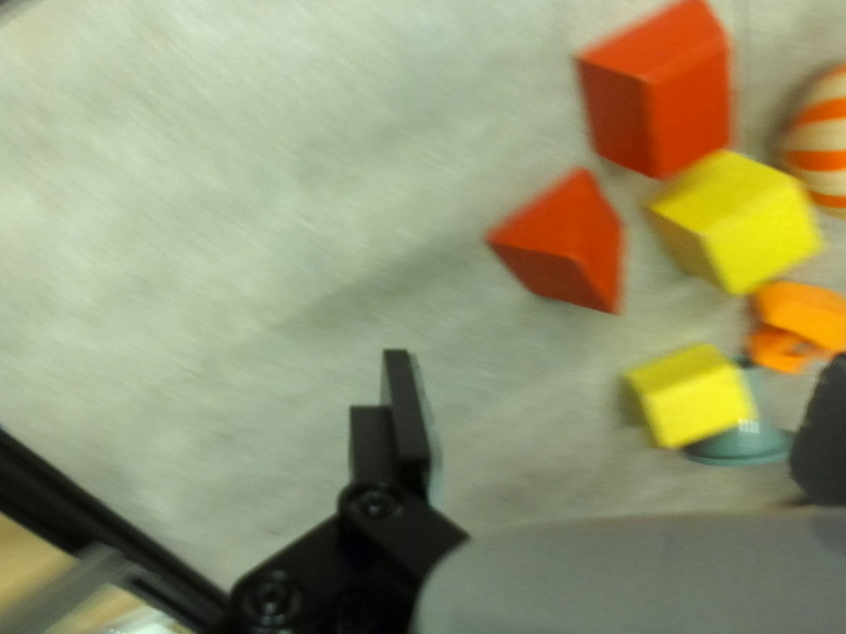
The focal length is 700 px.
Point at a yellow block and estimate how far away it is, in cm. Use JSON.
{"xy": [735, 219], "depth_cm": 24.1}
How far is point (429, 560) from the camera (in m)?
0.093
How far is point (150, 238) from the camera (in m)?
0.241
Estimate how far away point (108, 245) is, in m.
0.240
